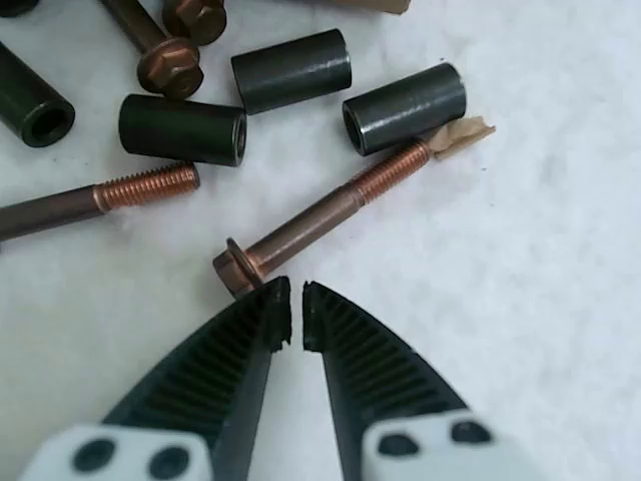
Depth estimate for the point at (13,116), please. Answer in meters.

0.133

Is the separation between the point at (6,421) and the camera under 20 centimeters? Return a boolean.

True

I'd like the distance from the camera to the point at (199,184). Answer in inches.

5.9

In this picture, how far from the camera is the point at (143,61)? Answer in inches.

5.3

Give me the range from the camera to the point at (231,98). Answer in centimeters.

15.3

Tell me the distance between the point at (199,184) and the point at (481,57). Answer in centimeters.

10.6

